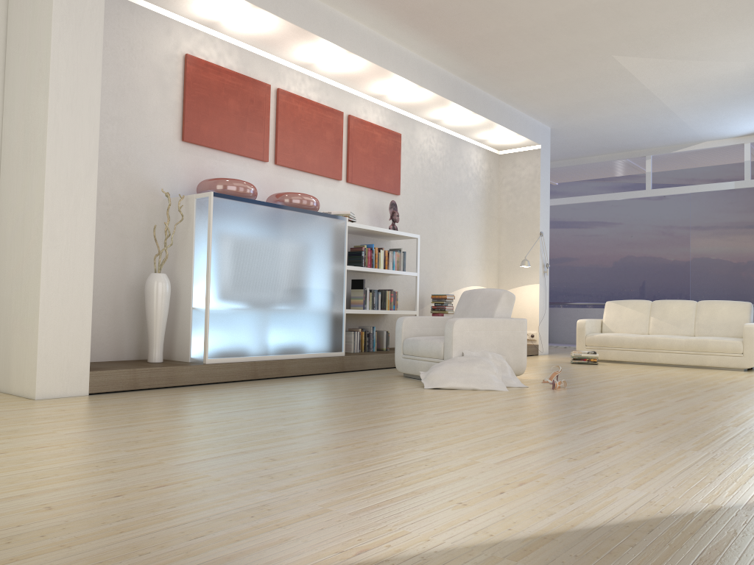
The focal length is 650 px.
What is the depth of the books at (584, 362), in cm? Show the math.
Edge pixels: (570, 362), (598, 362)
Actual size ≈ 35.3 cm
Size in the image = 598 − 570 = 28 px
Depth = focal length × actual size / size in the image = 650 × 35.3 / 28 = 819.5 cm
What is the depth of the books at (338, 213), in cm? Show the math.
Edge pixels: (322, 212), (353, 213)
Actual size ≈ 34.3 cm
Size in the image = √((353 − 322)² + (213 − 212)²) = 31 px
Depth = focal length × actual size / size in the image = 650 × 34.3 / 31 = 719.2 cm
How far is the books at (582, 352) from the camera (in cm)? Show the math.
Edge pixels: (571, 353), (596, 352)
Actual size ≈ 33.0 cm
Size in the image = √((596 − 571)² + (353 − 352)²) = 25 px
Depth = focal length × actual size / size in the image = 650 × 33.0 / 25 = 858.0 cm
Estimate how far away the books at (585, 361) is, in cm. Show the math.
Edge pixels: (570, 361), (597, 361)
Actual size ≈ 35.1 cm
Size in the image = 597 − 570 = 27 px
Depth = focal length × actual size / size in the image = 650 × 35.1 / 27 = 845.0 cm
